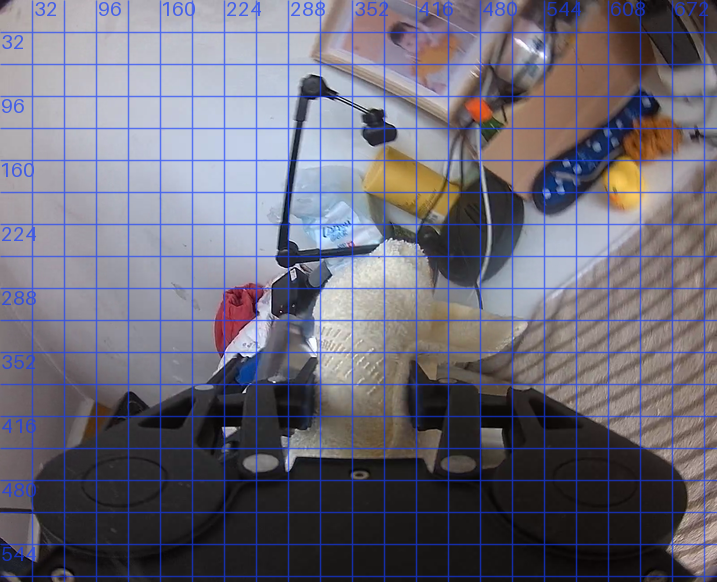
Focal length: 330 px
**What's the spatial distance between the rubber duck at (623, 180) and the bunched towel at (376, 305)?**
roughly 25.7 centimetres

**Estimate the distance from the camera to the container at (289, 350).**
roughly 18.7 centimetres

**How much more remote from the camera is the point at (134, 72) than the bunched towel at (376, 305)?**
roughly 28.3 centimetres

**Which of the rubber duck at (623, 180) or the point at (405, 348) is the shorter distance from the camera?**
the point at (405, 348)

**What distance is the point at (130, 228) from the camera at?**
roughly 71.7 centimetres

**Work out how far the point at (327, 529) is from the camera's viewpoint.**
roughly 4.2 centimetres

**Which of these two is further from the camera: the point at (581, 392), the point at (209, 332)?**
the point at (209, 332)

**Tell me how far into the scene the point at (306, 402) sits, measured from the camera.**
roughly 9.7 centimetres

